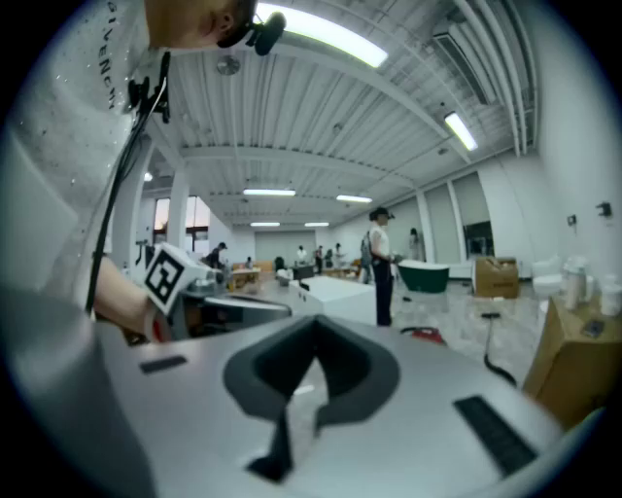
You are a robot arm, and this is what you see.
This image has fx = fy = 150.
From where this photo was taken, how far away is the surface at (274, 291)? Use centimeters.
429.6 cm.

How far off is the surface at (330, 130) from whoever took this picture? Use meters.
1.982 m.

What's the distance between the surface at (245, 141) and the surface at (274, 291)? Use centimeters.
389.9 cm.

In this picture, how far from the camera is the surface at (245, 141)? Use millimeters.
1963 mm.

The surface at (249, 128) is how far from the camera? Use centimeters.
174.9 cm.

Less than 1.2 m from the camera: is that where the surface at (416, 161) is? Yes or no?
No.

